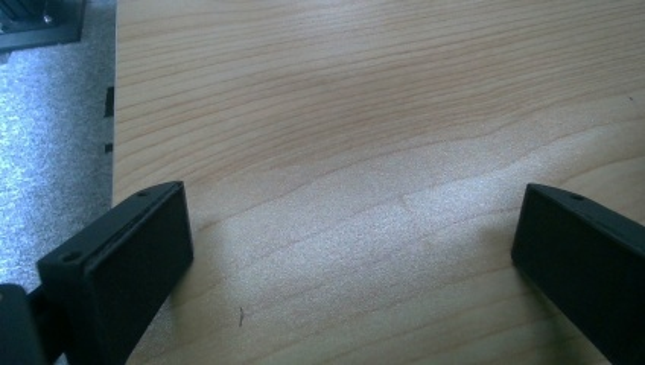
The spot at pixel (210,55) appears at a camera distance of 0.13 m.
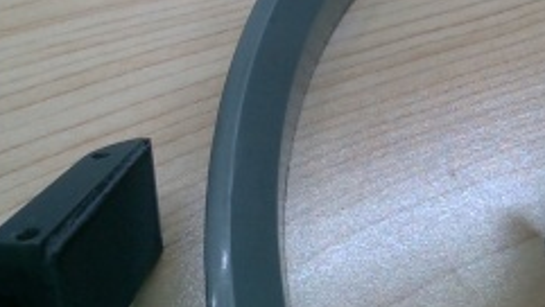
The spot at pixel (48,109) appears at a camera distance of 0.12 m.
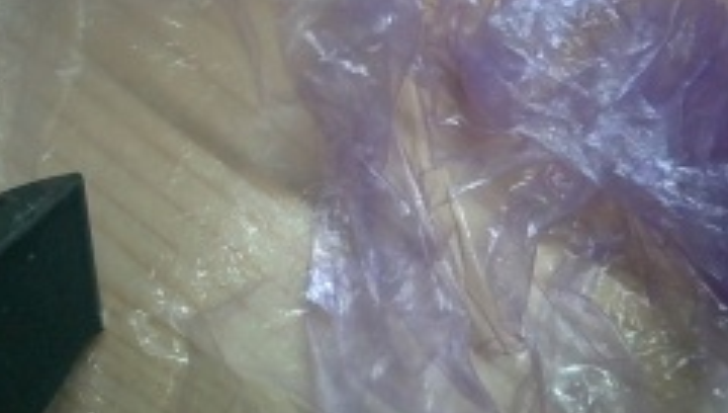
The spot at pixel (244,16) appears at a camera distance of 0.12 m.
